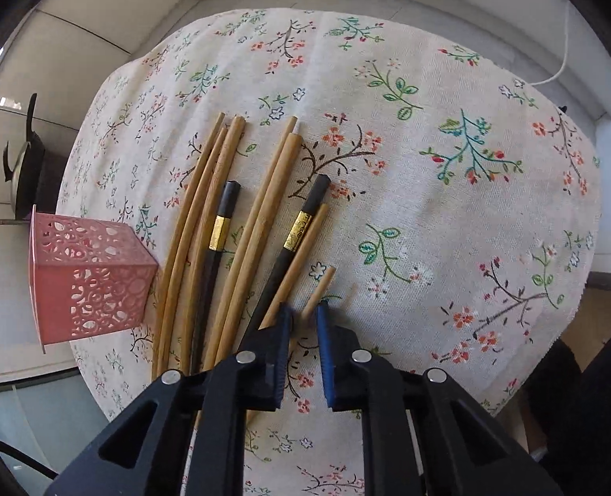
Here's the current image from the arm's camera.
The spot at (233, 349) further away than the spot at (124, 94)?

nope

Answer this for the image: the spot at (395, 121) closer to the camera than the spot at (190, 175)?

yep

Which is more close to camera, the spot at (430, 381) or the spot at (408, 119)?

the spot at (430, 381)

